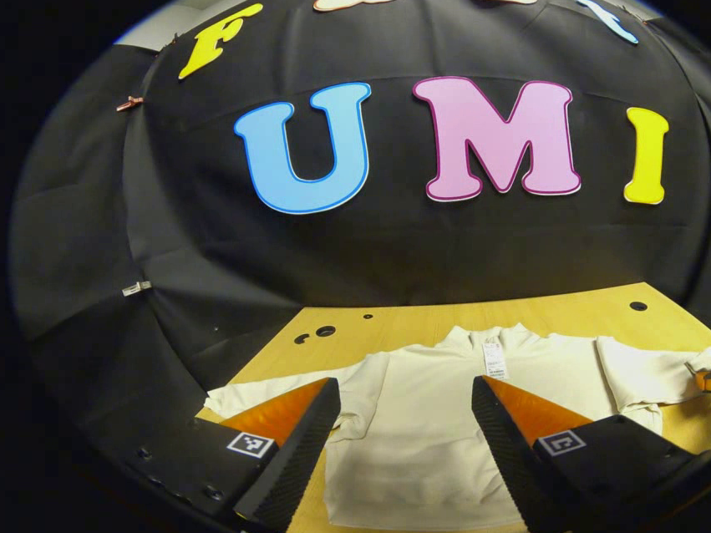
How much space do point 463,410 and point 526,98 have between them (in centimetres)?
67.3

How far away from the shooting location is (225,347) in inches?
30.97

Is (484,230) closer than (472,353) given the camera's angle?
No

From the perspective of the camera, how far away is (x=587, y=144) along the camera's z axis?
0.354m

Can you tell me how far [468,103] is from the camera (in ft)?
1.337

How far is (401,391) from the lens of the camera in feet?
1.288

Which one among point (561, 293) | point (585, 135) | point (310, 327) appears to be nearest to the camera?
point (585, 135)

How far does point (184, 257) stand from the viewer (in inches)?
29.02

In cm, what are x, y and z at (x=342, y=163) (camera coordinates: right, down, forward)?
(-3.6, -25.1, 53.9)

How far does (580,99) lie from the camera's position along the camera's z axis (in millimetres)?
315

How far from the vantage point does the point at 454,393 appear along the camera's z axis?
36.2cm

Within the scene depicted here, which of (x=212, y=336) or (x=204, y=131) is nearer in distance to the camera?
(x=204, y=131)

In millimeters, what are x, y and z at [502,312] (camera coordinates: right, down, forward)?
(346, 129, 560)

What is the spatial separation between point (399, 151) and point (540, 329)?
52.1 cm

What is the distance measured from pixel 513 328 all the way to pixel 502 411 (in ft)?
1.543

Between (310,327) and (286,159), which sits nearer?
(286,159)

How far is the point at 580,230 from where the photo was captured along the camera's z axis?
1.437ft

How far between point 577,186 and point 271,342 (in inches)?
33.30

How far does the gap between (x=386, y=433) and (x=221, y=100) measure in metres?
0.911

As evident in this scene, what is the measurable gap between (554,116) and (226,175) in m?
0.800

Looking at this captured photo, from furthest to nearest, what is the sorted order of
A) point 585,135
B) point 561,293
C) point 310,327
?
point 310,327 → point 561,293 → point 585,135

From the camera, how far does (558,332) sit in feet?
1.360

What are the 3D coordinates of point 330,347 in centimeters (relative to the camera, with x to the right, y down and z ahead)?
(-6.2, 20.8, 58.7)
